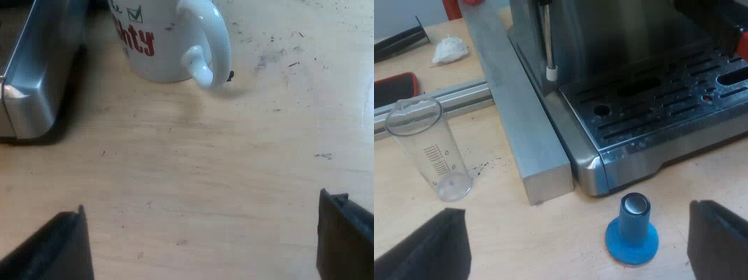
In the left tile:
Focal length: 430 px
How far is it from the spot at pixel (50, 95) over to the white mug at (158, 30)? about 9.2 cm
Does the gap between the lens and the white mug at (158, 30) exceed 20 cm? yes
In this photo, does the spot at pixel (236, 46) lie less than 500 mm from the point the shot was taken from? yes
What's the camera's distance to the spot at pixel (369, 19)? about 38.3 cm
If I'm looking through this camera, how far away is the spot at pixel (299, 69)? about 35.8 cm
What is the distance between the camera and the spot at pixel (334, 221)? about 10.2 cm
